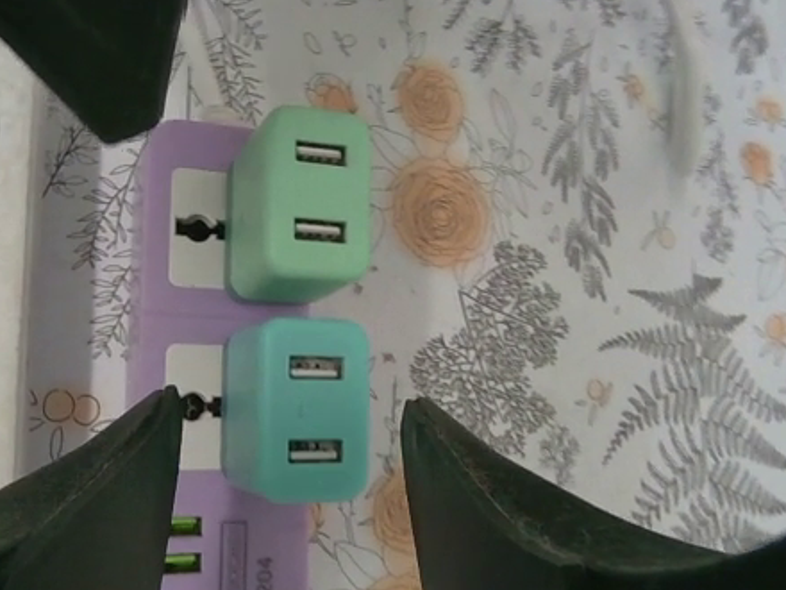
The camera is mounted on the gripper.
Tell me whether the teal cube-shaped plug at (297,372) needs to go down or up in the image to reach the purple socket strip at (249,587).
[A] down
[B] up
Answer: A
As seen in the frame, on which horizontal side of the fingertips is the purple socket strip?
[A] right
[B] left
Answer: B
